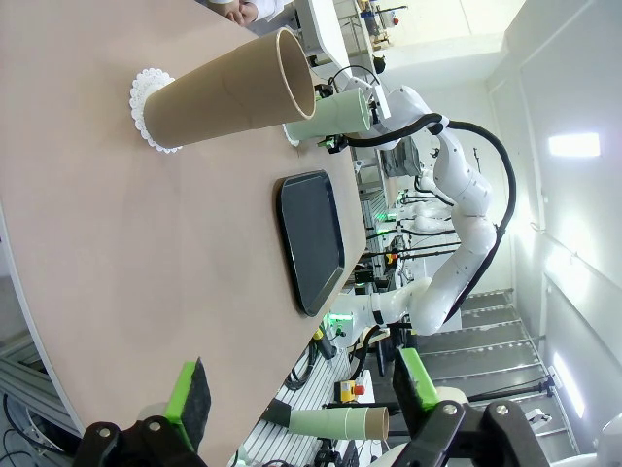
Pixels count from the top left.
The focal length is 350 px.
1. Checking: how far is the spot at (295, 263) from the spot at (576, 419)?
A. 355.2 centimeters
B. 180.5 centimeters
A
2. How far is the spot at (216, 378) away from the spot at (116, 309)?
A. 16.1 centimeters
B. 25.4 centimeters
A
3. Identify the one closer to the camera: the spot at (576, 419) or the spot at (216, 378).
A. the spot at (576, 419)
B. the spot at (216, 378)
B
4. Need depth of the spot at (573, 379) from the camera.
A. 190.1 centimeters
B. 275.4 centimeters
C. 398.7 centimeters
B
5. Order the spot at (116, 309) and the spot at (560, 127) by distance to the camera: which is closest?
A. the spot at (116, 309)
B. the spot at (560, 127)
A
